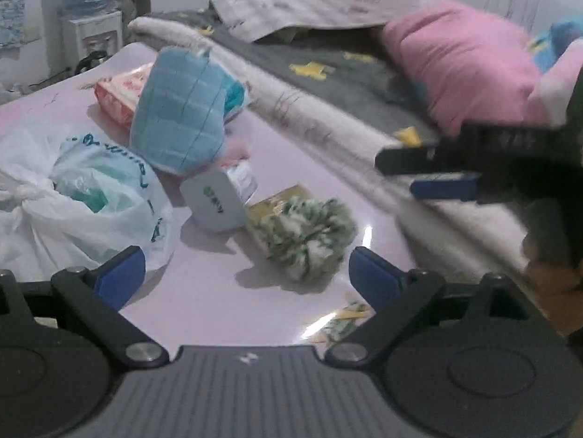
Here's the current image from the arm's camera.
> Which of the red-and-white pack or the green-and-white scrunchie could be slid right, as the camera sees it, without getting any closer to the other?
the green-and-white scrunchie
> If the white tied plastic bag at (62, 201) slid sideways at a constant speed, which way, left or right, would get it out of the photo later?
right
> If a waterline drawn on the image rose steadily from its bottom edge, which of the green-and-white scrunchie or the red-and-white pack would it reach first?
the green-and-white scrunchie
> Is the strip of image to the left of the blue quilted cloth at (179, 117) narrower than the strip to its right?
yes
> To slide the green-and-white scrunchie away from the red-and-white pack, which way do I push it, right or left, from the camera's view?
right
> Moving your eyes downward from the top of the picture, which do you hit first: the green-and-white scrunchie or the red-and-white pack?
the red-and-white pack
